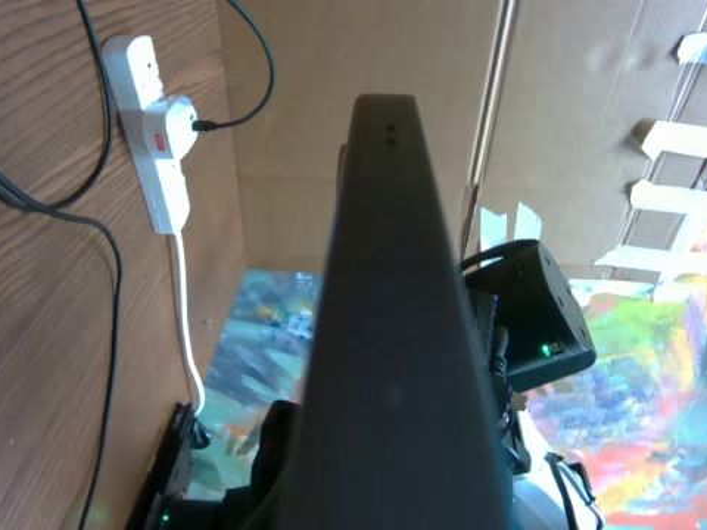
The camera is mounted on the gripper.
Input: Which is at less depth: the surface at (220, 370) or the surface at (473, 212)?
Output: the surface at (473, 212)
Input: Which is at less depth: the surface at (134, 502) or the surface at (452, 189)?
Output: the surface at (134, 502)
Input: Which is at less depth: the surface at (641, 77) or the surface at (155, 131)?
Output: the surface at (155, 131)
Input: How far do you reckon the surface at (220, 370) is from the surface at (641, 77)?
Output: 105.7 cm
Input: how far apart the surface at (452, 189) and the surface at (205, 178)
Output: 44.1 cm
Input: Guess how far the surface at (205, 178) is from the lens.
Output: 70.8 cm
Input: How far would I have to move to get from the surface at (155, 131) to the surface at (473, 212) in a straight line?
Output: 62.5 cm
